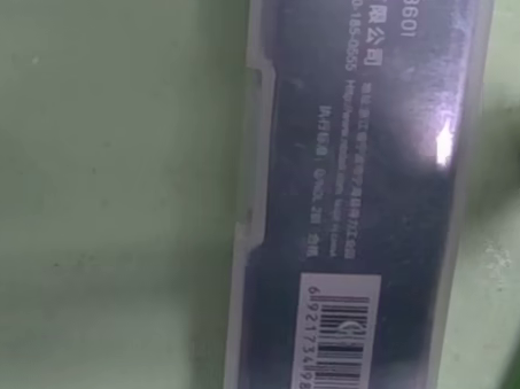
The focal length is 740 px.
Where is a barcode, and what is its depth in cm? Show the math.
Position in the image: (334, 366)
Endpoints: (294, 362), (370, 368)
Size in the image = sqrt((370 - 294)^2 + (368 - 362)^2) = 76 px
Physical size: about 1.3 cm
Distance = focal length * physical size / size in the image = 740 * 1.3 / 76 = 12.7 cm
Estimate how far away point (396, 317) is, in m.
0.122
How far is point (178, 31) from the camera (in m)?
0.124
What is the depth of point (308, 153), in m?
0.115
